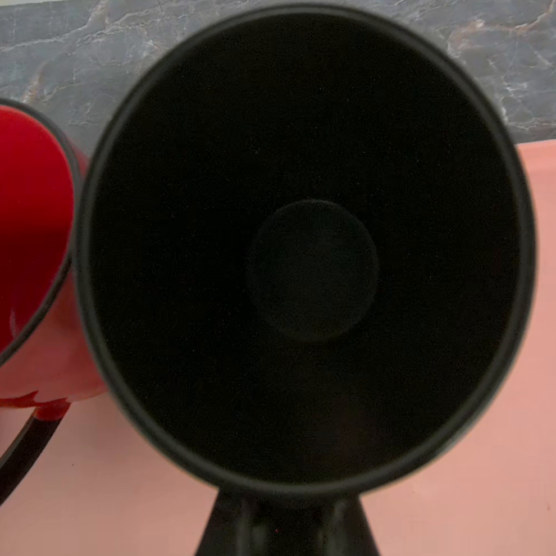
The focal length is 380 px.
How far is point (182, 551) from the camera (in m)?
0.15
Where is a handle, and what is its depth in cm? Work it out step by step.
Location: (263, 541)
Edges: (203, 535), (371, 535)
Size in pixels = 371 - 203 = 168 px
Actual size ≈ 2.8 cm
Distance from the camera = focal length · actual size / size in pixels = 380 · 2.8 / 168 = 6.3 cm
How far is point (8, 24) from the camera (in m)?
0.25
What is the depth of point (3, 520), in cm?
15.7
